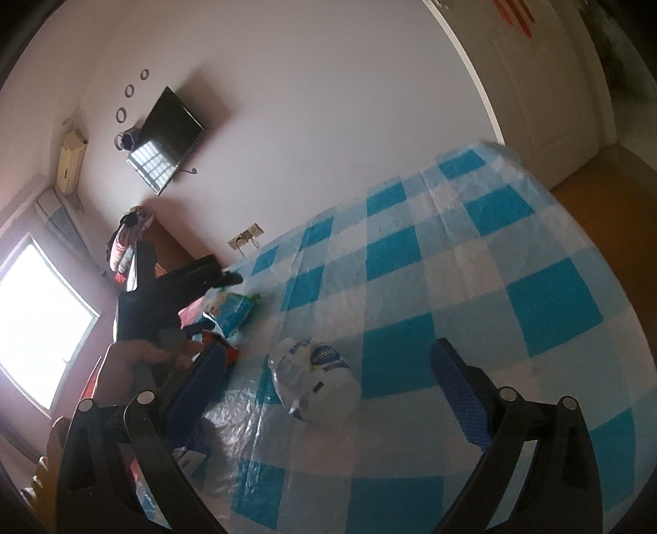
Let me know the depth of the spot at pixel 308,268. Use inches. 12.3 inches
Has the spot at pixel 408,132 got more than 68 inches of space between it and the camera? no
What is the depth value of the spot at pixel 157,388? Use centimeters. 16.2 centimeters
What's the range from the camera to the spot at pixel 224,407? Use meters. 0.227 meters
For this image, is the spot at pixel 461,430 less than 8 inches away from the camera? yes
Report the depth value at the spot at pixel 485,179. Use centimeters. 22.0 centimeters
